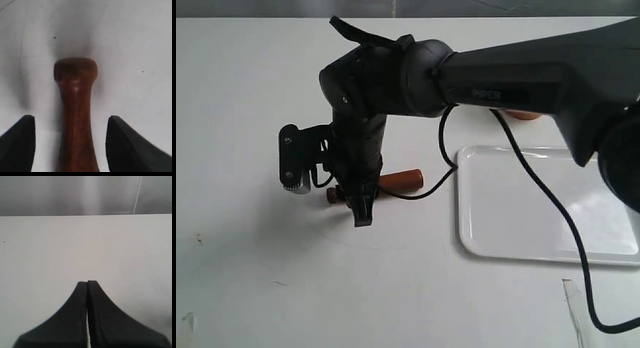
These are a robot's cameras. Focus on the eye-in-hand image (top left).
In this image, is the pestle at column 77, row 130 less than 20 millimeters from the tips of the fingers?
Yes

